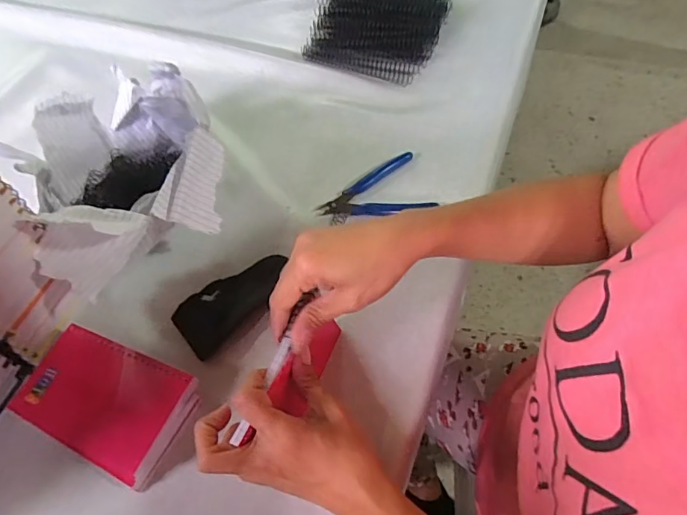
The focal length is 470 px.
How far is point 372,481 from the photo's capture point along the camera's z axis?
0.313 m

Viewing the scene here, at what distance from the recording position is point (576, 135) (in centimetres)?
157.1

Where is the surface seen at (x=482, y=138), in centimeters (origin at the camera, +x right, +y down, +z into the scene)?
(15.9, -13.7, 54.2)

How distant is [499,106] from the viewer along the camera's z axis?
0.569 metres

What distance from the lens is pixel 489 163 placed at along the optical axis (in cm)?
51.9

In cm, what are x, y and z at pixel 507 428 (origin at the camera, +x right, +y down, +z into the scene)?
(15.9, 16.6, 45.9)

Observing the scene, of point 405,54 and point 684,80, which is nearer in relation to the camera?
point 405,54

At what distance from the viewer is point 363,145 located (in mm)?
556

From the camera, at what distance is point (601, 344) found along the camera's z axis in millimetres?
270

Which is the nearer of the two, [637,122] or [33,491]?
[33,491]

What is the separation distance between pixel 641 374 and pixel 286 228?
341 millimetres

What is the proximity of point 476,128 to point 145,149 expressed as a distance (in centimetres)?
38.6

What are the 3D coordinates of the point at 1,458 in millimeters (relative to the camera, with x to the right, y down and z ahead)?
(-294, 173, 404)

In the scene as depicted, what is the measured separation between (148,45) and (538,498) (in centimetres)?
71.0

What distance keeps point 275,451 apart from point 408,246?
163mm

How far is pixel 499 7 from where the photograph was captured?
68.4cm

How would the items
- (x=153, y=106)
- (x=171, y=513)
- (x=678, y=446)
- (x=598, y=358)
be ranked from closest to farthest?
(x=678, y=446) < (x=598, y=358) < (x=171, y=513) < (x=153, y=106)

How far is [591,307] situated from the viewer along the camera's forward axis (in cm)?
28.4

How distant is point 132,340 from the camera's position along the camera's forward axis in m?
0.437

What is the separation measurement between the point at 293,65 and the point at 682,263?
20.94 inches

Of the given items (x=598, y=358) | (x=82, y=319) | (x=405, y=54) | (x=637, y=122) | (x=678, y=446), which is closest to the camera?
(x=678, y=446)

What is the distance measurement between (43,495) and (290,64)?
54.7 cm
